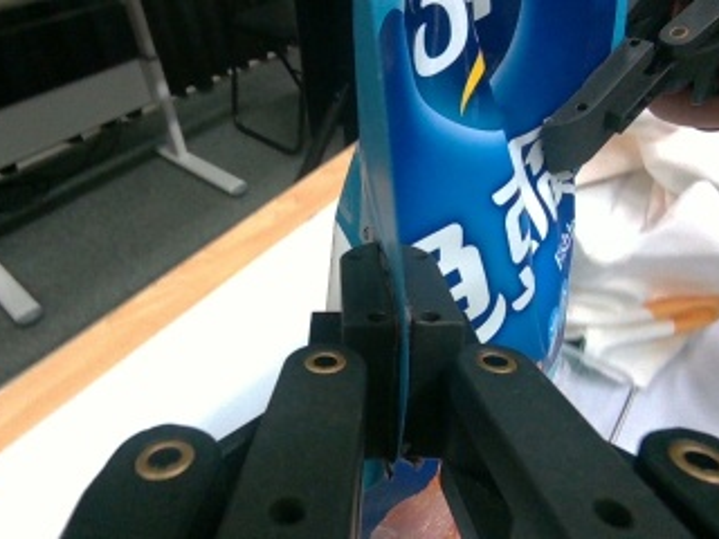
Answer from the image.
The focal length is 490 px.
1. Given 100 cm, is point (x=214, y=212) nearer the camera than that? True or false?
False.
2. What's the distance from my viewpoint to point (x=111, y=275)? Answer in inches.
Somewhere near 55.6 in.
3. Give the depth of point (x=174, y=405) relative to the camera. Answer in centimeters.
Point (x=174, y=405) sits about 36.1 cm away.
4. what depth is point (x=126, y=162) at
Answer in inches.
Close to 73.9 in.
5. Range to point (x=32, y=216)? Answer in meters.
About 1.638 m.
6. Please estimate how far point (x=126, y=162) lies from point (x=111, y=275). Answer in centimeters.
I'd say 66.3 cm.
